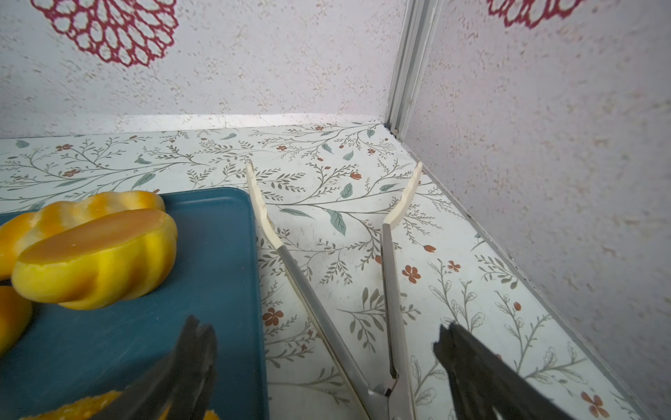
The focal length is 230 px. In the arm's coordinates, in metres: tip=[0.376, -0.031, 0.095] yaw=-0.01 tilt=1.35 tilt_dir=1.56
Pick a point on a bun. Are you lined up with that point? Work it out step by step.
Bun: at (98, 258)
Where the gripper would land if it went straight down: (326, 400)
Offset right in the picture ≈ -0.133 m
Offset up in the picture ≈ 0.046 m
Picture right, in the arm's axes = (cos(yaw), sin(yaw)) = (cos(-0.01), sin(-0.01)) = (1.000, -0.010)
Picture up, in the arm's axes = (-sin(yaw), cos(yaw)) = (0.010, 1.000)
Move = offset right × picture right + offset up × picture up = -0.133 × (1.000, -0.010) + 0.046 × (0.010, 1.000) = (-0.133, 0.047) m
New position = tip + move = (0.376, -0.031) + (-0.133, 0.047) = (0.243, 0.016) m
Length of the move = √((-0.133)² + 0.047²) = 0.141 m
Lined up (within 0.02 m)? 0.141 ≥ 0.02, so no
